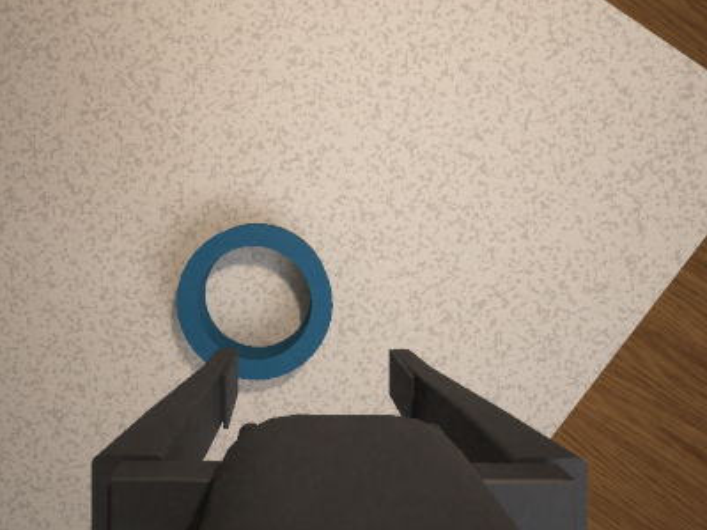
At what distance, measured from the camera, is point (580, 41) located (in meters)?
0.285

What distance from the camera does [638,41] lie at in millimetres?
291

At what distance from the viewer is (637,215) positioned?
31.2 centimetres

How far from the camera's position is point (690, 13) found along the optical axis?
1.119m

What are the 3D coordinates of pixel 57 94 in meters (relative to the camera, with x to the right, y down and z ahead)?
(-0.211, -0.122, 0.233)

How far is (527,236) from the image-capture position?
0.995 ft

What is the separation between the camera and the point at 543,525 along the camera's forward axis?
0.088m

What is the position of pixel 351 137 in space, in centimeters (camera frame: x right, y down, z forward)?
(-0.5, -9.3, 27.2)

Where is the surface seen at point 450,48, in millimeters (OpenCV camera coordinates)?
(62, -152, 272)

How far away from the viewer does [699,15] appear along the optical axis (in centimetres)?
112.4

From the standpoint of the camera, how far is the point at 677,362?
1.281m

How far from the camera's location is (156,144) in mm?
251
